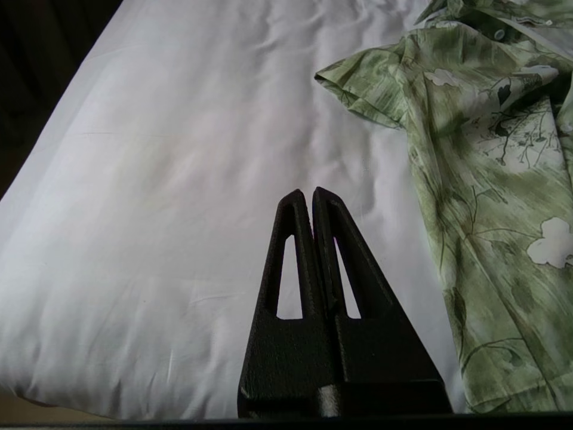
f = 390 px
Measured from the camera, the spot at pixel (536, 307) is 11.7 in away.
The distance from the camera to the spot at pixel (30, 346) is 9.6 in.
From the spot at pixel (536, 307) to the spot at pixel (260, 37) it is 16.9 in.
